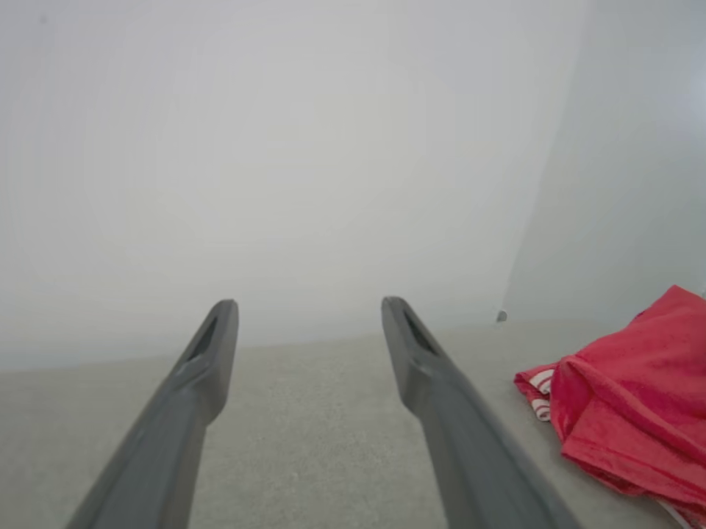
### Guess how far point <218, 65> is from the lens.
16.4 in

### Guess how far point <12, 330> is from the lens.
16.8 in

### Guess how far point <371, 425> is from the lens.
12.4 in

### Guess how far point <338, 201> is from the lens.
22.0 in

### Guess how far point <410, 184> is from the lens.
23.8 in

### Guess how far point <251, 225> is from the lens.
20.3 in

